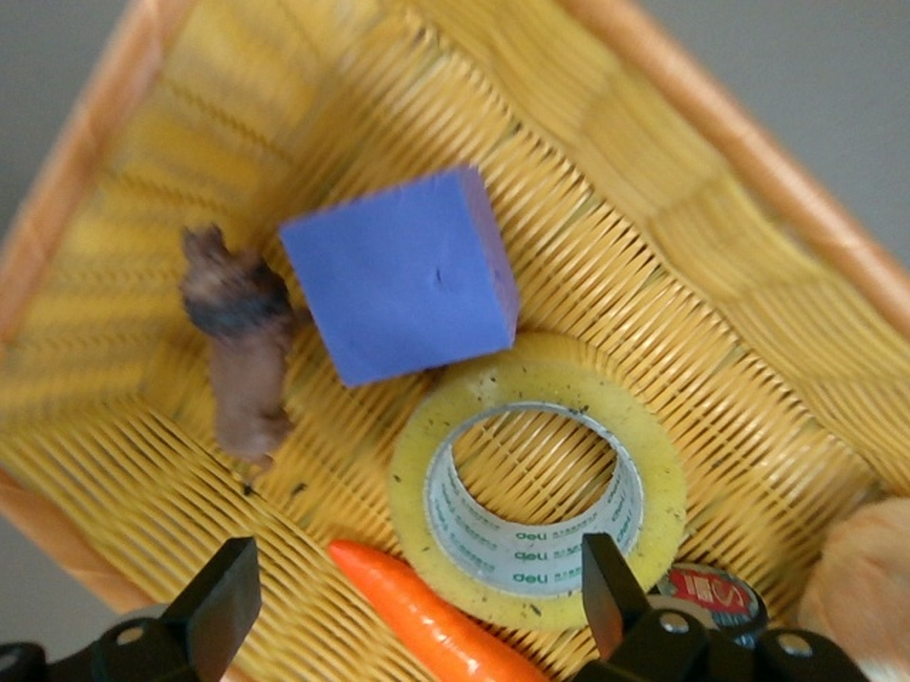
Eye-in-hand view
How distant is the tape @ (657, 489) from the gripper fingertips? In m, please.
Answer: Roughly 0.085 m
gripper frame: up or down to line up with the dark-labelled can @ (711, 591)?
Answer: Down
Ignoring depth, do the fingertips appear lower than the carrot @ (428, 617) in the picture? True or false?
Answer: False
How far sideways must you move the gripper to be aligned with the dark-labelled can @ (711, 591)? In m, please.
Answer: Right: 0.118 m
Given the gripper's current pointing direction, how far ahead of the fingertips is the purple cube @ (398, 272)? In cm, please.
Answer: Roughly 2.3 cm
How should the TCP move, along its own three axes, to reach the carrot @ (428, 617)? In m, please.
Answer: Left: 0.002 m, down: 0.079 m, forward: 0.084 m
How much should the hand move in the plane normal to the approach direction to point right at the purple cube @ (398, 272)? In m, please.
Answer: Left: 0.008 m, up: 0.081 m
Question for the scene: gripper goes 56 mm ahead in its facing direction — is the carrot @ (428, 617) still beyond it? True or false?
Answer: True
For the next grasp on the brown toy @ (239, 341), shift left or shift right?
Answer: Left
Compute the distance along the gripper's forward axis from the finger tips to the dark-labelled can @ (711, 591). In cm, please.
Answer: Roughly 6.0 cm
